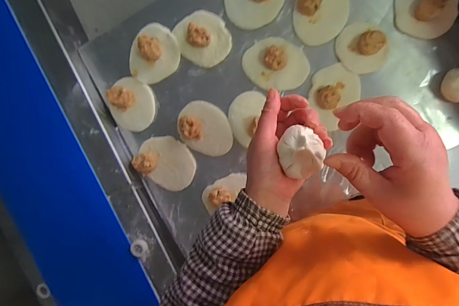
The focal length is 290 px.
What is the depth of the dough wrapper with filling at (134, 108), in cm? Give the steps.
Edges: (131, 76), (131, 132)
Real size: about 10.5 cm
Size in the image = 132 - 76 = 56 px
Depth = focal length * real size / size in the image = 290 * 10.5 / 56 = 54.4 cm
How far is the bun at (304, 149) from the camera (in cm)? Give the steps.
Edges: (301, 125), (301, 179)
Real size: about 5.5 cm
Size in the image = 179 - 125 = 54 px
Depth = focal length * real size / size in the image = 290 * 5.5 / 54 = 29.5 cm
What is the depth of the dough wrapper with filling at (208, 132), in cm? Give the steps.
Edges: (177, 128), (231, 128)
Real size: about 10.1 cm
Size in the image = 231 - 177 = 54 px
Depth = focal length * real size / size in the image = 290 * 10.1 / 54 = 54.2 cm
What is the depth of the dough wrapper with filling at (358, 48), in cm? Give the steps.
Edges: (334, 48), (389, 48)
Real size: about 9.3 cm
Size in the image = 389 - 334 = 55 px
Depth = focal length * real size / size in the image = 290 * 9.3 / 55 = 49.0 cm
